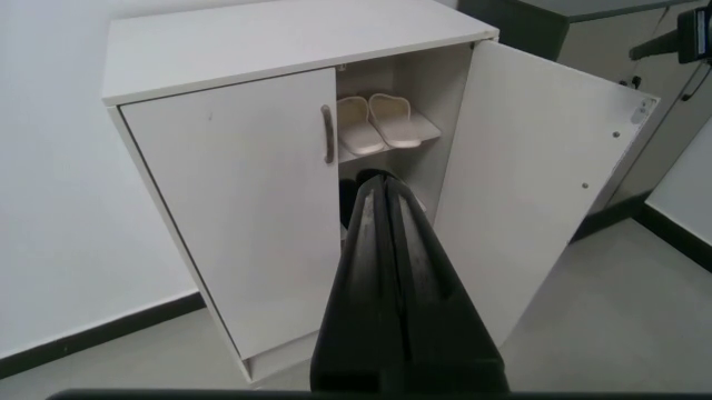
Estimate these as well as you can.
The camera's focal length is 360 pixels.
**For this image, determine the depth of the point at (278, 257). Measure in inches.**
23.1

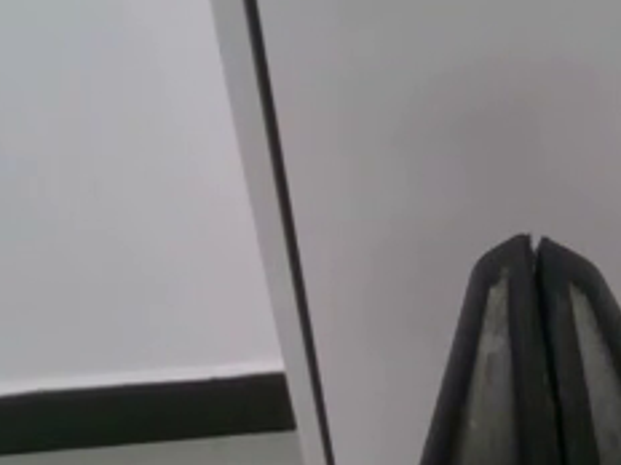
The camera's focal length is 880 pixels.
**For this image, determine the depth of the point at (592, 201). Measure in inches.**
10.1

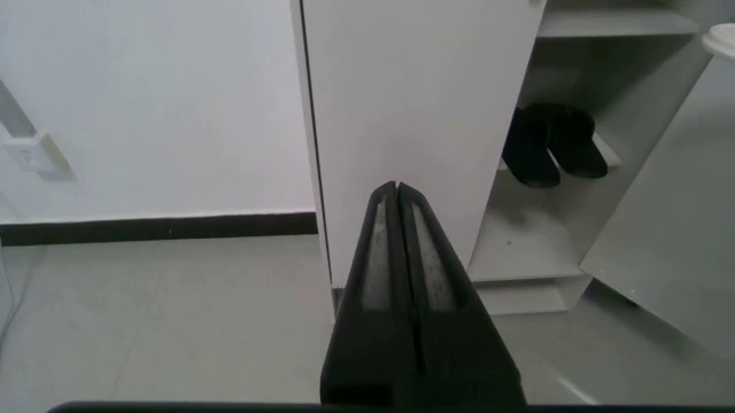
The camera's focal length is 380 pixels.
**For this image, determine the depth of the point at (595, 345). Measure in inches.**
28.3

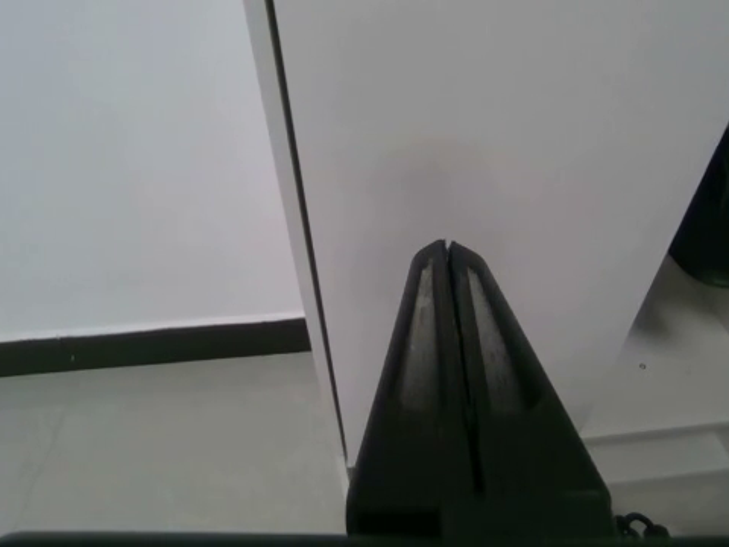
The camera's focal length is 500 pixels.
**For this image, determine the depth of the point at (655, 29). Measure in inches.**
8.2

